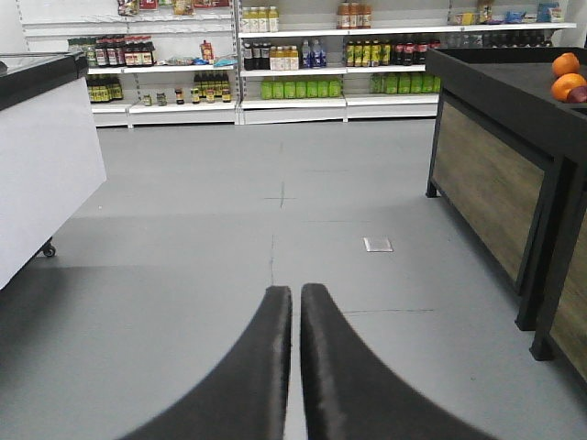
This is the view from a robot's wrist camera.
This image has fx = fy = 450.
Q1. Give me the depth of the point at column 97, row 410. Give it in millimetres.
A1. 1270 mm

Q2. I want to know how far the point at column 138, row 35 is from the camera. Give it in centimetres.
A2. 400.7 cm

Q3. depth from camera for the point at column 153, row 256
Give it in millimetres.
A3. 2005 mm

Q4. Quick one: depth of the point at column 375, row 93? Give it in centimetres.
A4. 414.9 cm

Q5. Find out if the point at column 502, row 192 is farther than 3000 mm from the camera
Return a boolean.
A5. False

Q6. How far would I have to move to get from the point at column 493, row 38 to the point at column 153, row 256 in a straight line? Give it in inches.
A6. 134.0 in

